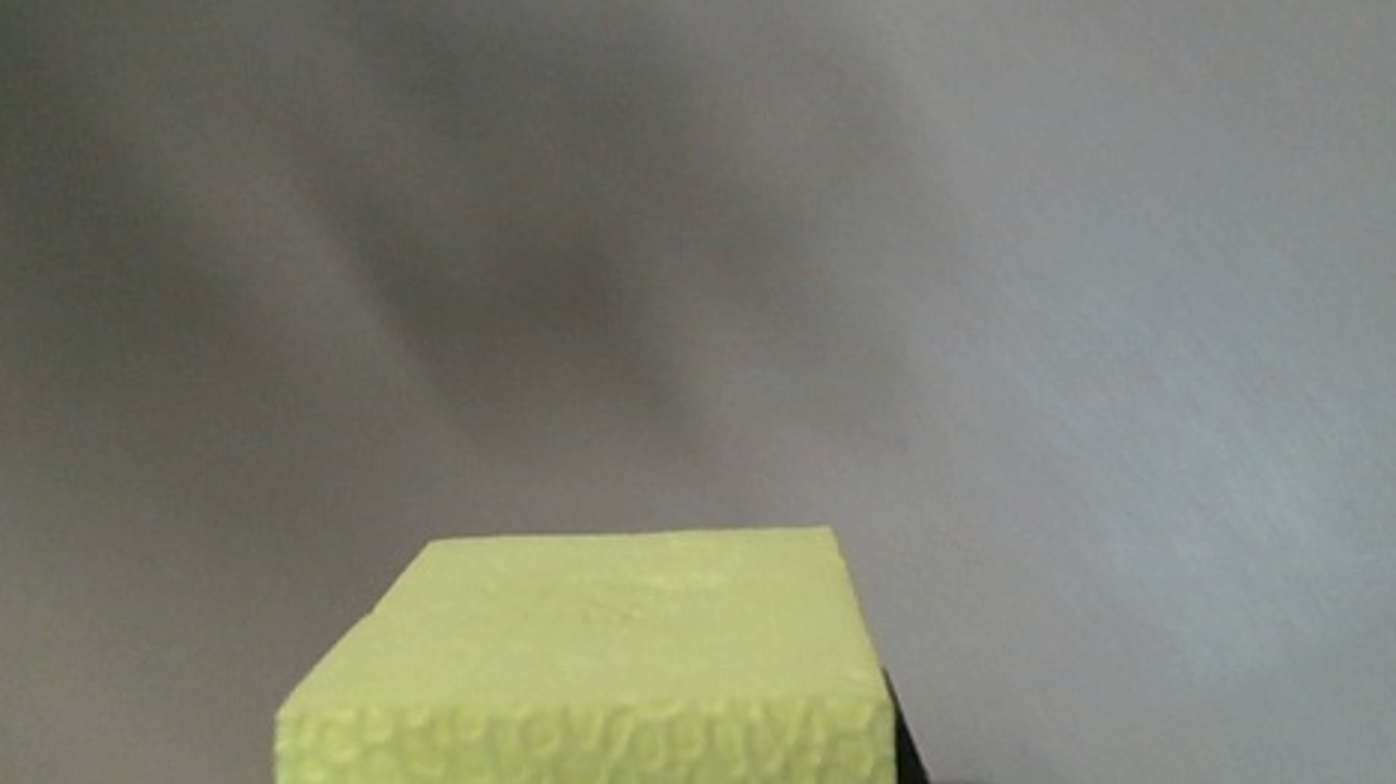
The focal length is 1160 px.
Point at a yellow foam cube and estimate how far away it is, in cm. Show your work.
Pixel: (586, 770)
Edge pixels: (278, 764), (893, 764)
Size in pixels = 893 - 278 = 615 px
Actual size ≈ 6.0 cm
Distance = focal length × actual size / size in pixels = 1160 × 6.0 / 615 = 11.3 cm
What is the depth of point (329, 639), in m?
0.341
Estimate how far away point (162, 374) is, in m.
0.338
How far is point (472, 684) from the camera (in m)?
0.118
